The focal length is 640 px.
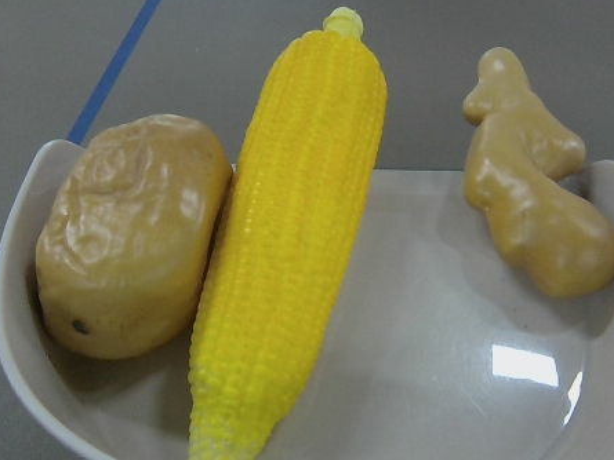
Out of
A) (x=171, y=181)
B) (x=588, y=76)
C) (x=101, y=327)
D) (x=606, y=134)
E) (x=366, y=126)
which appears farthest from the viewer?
(x=588, y=76)

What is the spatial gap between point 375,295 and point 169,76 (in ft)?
0.871

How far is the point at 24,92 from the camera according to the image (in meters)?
0.423

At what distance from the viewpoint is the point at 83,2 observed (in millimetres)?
493

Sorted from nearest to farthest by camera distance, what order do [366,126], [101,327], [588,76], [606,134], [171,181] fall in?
1. [101,327]
2. [171,181]
3. [366,126]
4. [606,134]
5. [588,76]

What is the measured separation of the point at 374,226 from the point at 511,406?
0.085 m

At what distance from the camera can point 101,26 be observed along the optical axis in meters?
0.474

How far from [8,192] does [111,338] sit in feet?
0.685

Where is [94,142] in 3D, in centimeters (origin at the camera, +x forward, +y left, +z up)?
(22.5, 7.4, 3.0)

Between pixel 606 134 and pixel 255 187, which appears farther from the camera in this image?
pixel 606 134

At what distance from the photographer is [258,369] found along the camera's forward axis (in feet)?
0.653

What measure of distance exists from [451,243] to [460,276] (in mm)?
15

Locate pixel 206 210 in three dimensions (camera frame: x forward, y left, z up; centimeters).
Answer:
(21.9, 3.4, 0.7)

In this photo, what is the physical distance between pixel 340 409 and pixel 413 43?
0.332 m

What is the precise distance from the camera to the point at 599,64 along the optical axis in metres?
0.463

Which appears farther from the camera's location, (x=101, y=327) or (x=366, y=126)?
(x=366, y=126)

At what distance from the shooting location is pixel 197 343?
20.1 centimetres

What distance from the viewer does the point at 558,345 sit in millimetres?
231

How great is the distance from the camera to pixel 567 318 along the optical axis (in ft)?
0.777

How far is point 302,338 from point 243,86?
266 millimetres

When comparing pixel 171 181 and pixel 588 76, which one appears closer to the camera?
pixel 171 181

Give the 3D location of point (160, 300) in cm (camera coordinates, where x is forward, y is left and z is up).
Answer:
(20.0, 4.5, -2.2)

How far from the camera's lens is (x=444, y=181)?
0.888 ft
